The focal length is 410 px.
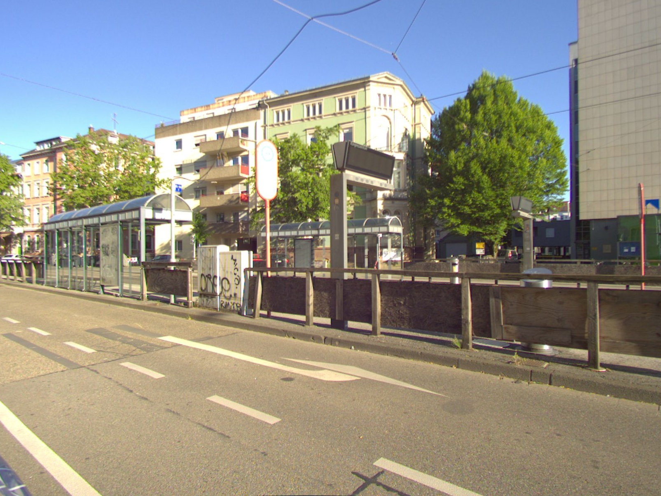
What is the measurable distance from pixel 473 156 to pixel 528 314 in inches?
1136

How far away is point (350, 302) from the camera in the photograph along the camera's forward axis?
22.5 feet

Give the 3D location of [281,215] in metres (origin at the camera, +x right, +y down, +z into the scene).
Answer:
(-3.83, -2.48, 32.34)

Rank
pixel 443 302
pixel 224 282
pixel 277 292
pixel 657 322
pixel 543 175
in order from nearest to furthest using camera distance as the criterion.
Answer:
1. pixel 657 322
2. pixel 443 302
3. pixel 277 292
4. pixel 224 282
5. pixel 543 175

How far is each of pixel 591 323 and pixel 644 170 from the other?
35001mm

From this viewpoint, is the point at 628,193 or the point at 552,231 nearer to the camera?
the point at 628,193

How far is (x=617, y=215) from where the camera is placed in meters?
33.3

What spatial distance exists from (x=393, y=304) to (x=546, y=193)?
30.8 meters

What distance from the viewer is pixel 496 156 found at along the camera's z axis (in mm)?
28582

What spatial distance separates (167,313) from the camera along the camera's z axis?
9380 millimetres

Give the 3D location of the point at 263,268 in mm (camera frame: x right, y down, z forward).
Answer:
(-1355, 387, 8212)

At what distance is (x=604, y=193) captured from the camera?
3381cm

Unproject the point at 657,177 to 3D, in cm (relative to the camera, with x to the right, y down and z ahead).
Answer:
(2422, -505, 3179)

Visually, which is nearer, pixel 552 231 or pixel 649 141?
pixel 649 141

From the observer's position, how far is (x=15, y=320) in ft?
29.3

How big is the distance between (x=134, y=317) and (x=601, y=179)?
36.5 metres

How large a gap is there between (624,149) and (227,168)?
33796mm

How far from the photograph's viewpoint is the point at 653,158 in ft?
105

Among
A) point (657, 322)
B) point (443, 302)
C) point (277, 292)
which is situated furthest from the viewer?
point (277, 292)

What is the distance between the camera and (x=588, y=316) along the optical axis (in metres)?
4.83

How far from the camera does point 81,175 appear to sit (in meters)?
43.2

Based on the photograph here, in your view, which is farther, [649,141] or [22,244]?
[22,244]

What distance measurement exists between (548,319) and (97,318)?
903 centimetres
